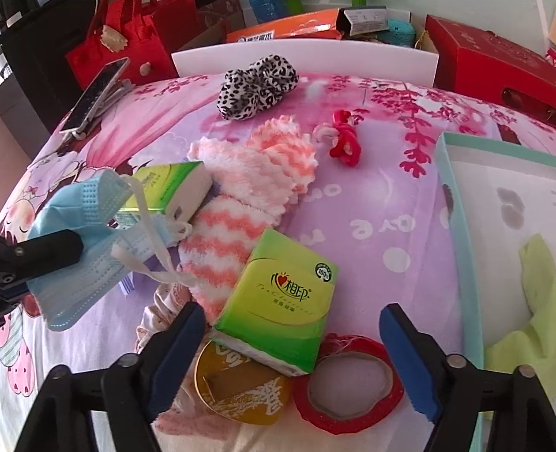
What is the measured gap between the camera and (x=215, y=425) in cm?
10.3

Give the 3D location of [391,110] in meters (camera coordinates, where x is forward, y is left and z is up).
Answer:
(0.252, -0.119, 0.123)

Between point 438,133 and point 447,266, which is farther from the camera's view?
point 438,133

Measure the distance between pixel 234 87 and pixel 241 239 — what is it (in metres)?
0.161

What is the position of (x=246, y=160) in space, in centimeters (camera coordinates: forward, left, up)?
(17.8, 2.2, 4.4)

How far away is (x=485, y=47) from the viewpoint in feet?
0.924

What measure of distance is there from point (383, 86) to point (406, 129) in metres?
0.091

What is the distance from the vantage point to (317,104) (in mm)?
270

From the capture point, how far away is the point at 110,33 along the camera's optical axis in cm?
35.1

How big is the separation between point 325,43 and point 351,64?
4.5 centimetres

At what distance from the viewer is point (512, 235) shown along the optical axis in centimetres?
15.5

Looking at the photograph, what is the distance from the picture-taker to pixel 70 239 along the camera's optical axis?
11.1 centimetres

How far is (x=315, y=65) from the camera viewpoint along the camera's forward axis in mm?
331

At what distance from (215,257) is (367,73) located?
32.3 cm

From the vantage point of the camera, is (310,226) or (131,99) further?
(131,99)

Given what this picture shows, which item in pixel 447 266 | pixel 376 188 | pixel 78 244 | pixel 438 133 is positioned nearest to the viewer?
pixel 78 244

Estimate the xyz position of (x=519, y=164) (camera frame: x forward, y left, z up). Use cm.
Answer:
(18.0, -23.1, 6.1)

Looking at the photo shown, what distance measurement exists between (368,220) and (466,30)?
0.522m

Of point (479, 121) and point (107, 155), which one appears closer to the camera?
point (479, 121)

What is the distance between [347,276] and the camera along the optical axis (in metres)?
0.164

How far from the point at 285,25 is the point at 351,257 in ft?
1.173

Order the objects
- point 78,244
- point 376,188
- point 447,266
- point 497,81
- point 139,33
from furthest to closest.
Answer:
point 139,33, point 497,81, point 376,188, point 447,266, point 78,244

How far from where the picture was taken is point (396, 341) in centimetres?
8.7
